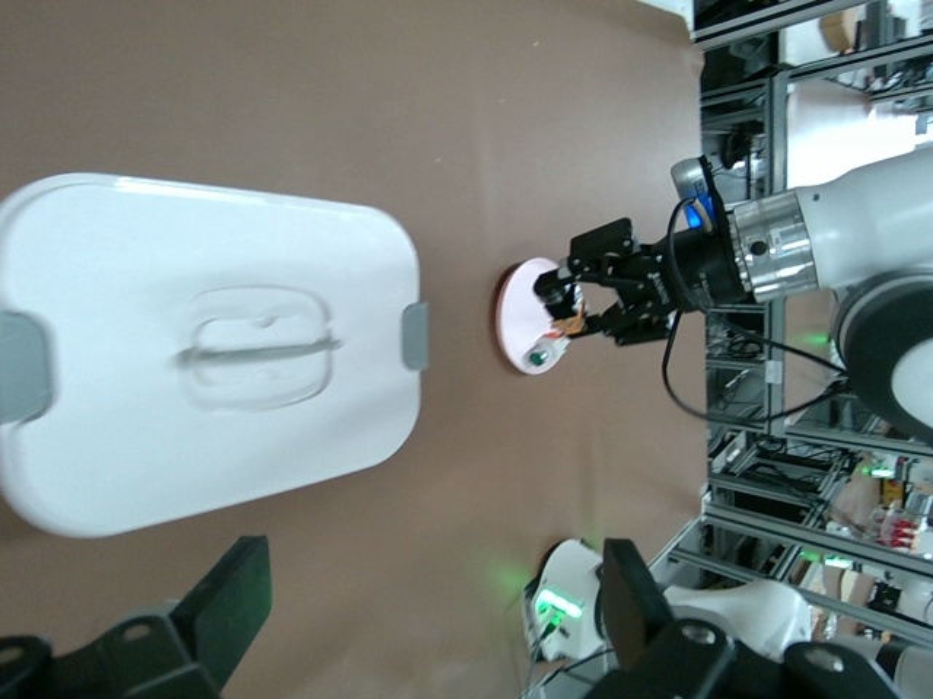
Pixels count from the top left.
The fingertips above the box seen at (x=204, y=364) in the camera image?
No.
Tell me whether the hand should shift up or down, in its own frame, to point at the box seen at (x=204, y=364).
The gripper should go up.
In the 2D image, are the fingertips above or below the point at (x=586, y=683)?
In the 2D image, the fingertips are above the point at (x=586, y=683).
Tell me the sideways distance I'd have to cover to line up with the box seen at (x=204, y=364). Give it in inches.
7.2 inches to the left, roughly.
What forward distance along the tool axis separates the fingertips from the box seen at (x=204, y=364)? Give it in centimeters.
About 24.8 centimeters along the axis.
